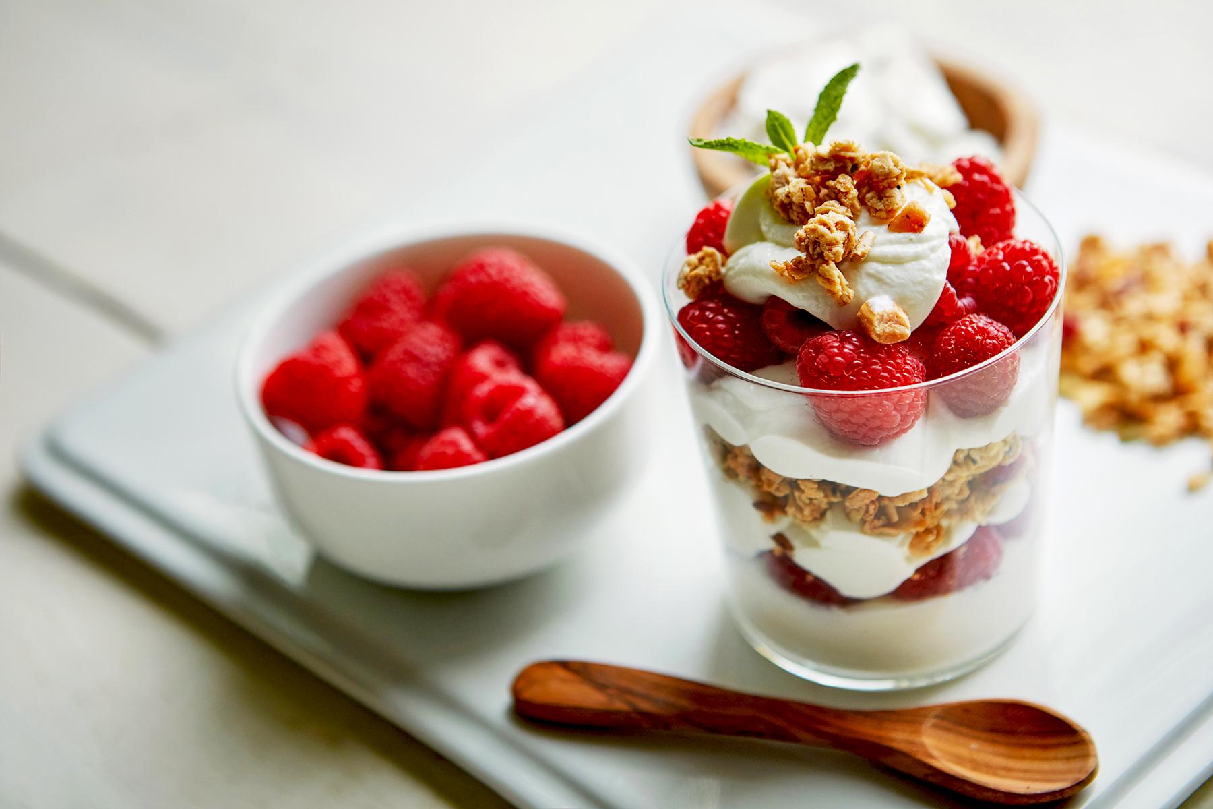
Q: Along the viewing direction, how far away is the bowl of raspberries at (451, 400)? Use cm. Number only.
A: 47.3
Q: How wide should I open the fingers to get around the clear drinking glass at (882, 507)? Use cm. Number only.
A: 7.3
Q: Does the white ceramic bowl at (480, 494) measure wider than 20 cm across?
A: No.
Q: 20 cm wide hole, the bowl of raspberries at (451, 400) pass or not
A: Yes.
